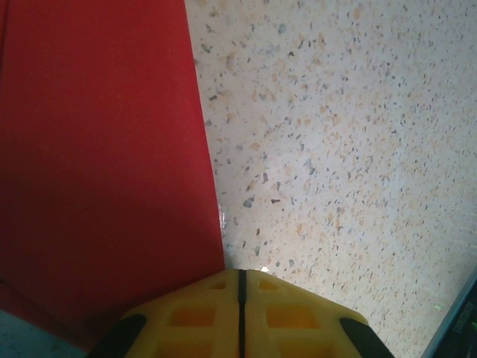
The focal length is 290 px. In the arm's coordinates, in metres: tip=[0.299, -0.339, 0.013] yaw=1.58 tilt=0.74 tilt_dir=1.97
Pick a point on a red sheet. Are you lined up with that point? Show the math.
Red sheet: at (109, 219)
Going straight down, the gripper lands at: (236, 281)
Error right in the picture ≈ -0.037 m
Error up in the picture ≈ 0.030 m
Picture right, in the arm's axes = (cos(yaw), sin(yaw)) = (cos(1.58), sin(1.58)) = (-0.009, 1.000)
Picture up, in the arm's axes = (-sin(yaw), cos(yaw)) = (-1.000, -0.009)
Move = error right × picture right + error up × picture up = -0.037 × (-0.009, 1.000) + 0.030 × (-1.000, -0.009) = (-0.030, -0.037) m
New position = tip + move = (0.299, -0.339) + (-0.030, -0.037) = (0.269, -0.376) m
Distance to move = √((-0.030)² + (-0.037)²) = 0.048 m
Lined up (within 0.02 m)? 0.048 ≥ 0.02, so no
